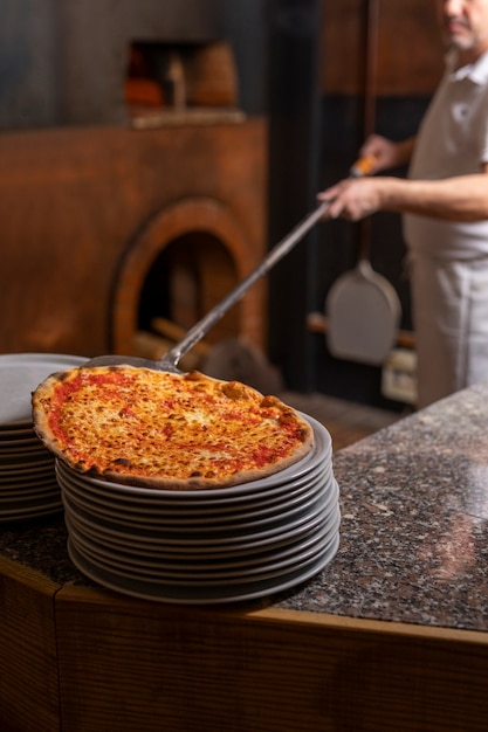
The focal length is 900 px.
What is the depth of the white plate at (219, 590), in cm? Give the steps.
Endpoints: (70, 560), (332, 560)
True span: about 34.7 cm
Span in the image = 332 - 70 = 262 px
Distance = focal length * true span / span in the image = 900 * 34.7 / 262 = 119.2 cm
